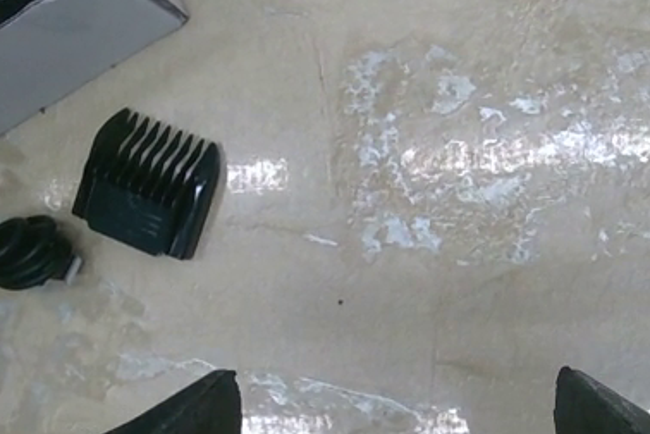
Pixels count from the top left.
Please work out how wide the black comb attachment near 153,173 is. 5.0 centimetres
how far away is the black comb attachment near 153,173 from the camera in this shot 25.3 centimetres
